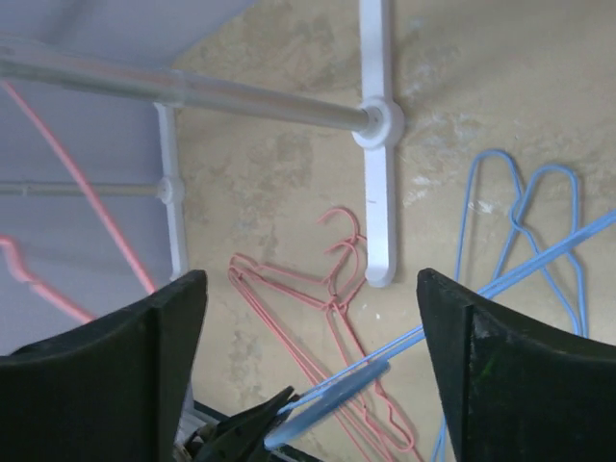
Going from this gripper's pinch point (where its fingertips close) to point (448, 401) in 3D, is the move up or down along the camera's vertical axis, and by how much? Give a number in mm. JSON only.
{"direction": "down", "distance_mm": 36}

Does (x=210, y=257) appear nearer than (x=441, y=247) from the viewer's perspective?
No

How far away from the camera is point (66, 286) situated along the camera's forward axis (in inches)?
26.79

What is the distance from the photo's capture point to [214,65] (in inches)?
25.96

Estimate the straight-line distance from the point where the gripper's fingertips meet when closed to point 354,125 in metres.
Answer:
0.283

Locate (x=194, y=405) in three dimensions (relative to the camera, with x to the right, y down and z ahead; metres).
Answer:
(-0.257, 0.365, 0.808)

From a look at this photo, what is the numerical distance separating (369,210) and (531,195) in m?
0.168

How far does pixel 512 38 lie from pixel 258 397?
0.621m

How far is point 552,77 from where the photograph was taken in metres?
0.329

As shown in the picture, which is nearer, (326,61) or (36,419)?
(36,419)

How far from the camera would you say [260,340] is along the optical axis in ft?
2.080

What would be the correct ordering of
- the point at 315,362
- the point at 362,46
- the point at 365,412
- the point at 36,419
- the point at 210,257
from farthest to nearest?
the point at 210,257, the point at 315,362, the point at 365,412, the point at 362,46, the point at 36,419

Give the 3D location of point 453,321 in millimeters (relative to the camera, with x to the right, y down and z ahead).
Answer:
(41, 25, 111)

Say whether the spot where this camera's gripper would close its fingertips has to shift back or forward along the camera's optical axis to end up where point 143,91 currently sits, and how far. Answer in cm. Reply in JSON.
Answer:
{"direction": "forward", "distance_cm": 9.3}

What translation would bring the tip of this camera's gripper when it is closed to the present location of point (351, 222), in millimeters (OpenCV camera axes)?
(49, -33, 339)

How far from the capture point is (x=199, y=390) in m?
0.785

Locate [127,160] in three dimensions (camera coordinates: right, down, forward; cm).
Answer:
(-37.9, -15.4, 76.1)

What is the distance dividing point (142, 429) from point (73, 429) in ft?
0.094

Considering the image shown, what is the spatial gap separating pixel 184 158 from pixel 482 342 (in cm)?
74.4

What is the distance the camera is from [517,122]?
35.1 cm

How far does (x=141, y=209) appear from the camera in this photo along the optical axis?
30.62 inches

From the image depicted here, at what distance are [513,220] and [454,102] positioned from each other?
135mm

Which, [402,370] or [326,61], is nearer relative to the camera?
[402,370]

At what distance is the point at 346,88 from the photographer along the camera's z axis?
477mm

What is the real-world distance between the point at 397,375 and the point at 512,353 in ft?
1.357

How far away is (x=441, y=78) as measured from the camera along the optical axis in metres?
0.395

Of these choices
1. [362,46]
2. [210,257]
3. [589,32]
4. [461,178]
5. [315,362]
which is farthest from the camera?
[210,257]
